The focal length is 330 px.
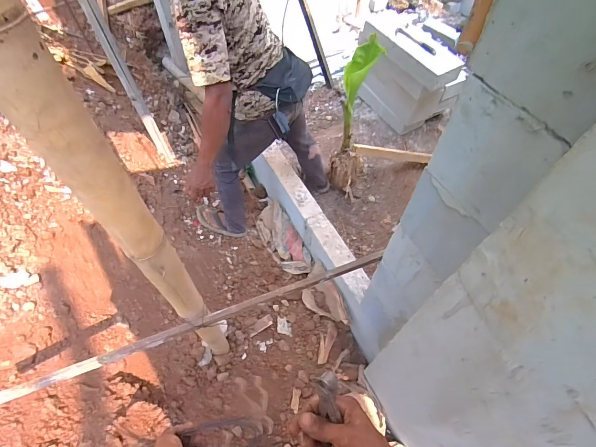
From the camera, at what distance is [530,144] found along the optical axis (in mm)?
427

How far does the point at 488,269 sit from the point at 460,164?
184 millimetres

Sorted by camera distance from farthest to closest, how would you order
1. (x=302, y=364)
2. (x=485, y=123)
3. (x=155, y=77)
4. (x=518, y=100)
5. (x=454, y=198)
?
(x=155, y=77) → (x=302, y=364) → (x=454, y=198) → (x=485, y=123) → (x=518, y=100)

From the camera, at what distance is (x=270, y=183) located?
5.879ft

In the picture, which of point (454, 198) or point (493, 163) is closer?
point (493, 163)

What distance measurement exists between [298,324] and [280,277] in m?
0.226

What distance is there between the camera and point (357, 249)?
1.795 m

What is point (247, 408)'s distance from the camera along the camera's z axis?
1149 millimetres

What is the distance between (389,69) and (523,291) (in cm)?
170.5

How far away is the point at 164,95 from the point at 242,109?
3.916 ft

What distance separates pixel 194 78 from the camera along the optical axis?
0.862m

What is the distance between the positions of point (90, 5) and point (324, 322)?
1471mm

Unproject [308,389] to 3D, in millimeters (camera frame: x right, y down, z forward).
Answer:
(40, 655, 1290)

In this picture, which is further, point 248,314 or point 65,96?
point 248,314

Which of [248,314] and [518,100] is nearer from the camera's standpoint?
[518,100]

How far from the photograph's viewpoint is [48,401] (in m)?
0.918

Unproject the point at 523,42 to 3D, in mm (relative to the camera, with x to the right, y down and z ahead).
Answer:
(270, -217, 392)

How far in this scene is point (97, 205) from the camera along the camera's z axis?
0.426 meters

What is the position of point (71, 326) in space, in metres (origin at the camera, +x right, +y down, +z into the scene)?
(-0.722, 0.331, 1.056)

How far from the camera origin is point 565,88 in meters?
0.366

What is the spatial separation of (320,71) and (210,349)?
6.167ft

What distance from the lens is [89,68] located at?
1.881 meters

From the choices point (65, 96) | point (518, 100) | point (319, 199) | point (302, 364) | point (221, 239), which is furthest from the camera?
point (319, 199)
